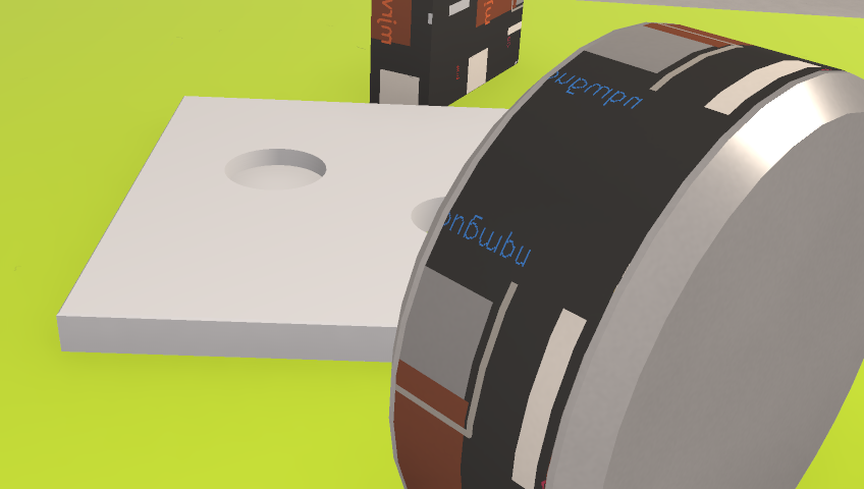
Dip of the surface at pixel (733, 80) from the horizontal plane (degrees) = 9°
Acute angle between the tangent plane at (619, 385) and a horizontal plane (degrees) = 75°
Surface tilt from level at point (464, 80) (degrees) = 90°
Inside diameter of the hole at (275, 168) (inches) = 1 in
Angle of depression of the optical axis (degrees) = 28°
